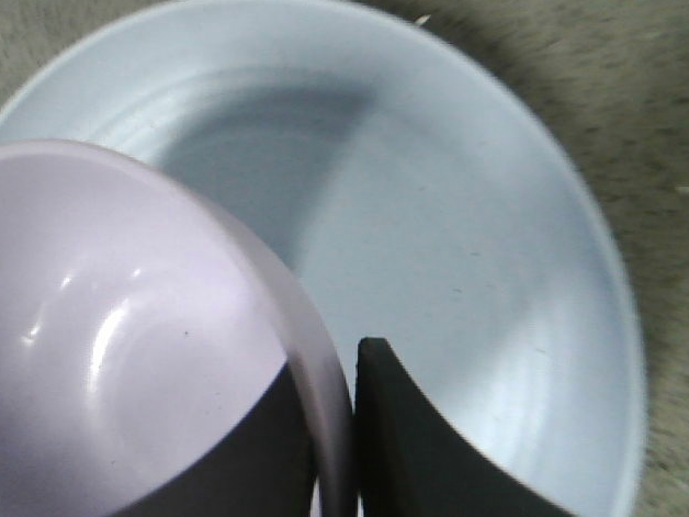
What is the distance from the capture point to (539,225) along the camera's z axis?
155 mm

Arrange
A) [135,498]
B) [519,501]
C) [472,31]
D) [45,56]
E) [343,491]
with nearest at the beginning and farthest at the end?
[519,501], [343,491], [135,498], [472,31], [45,56]

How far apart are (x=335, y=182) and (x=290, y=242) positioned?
24 millimetres

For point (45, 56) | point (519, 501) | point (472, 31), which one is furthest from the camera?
point (45, 56)

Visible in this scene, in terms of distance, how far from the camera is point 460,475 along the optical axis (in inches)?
2.75

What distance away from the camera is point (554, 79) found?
167 mm

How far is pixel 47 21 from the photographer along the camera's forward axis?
0.658 feet

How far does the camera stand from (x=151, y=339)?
150 millimetres

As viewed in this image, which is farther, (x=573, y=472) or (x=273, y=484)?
(x=573, y=472)

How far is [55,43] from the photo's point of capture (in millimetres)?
199

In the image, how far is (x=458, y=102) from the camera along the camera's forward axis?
157 mm

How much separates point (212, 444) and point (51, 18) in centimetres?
16.4

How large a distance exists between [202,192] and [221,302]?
56 millimetres

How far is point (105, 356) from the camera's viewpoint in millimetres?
152

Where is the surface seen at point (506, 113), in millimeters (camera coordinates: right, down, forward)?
(45, -40, 152)

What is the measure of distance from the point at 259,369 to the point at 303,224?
53 millimetres

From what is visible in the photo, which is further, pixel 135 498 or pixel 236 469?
pixel 135 498

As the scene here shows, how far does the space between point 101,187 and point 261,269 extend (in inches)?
2.23

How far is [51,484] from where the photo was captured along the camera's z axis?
5.83 inches

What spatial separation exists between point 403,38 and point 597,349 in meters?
0.102

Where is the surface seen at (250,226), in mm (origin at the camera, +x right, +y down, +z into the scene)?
(-30, -10, 179)

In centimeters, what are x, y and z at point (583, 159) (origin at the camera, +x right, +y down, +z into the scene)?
(7.2, -3.0, 16.5)

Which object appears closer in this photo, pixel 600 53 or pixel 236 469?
pixel 236 469
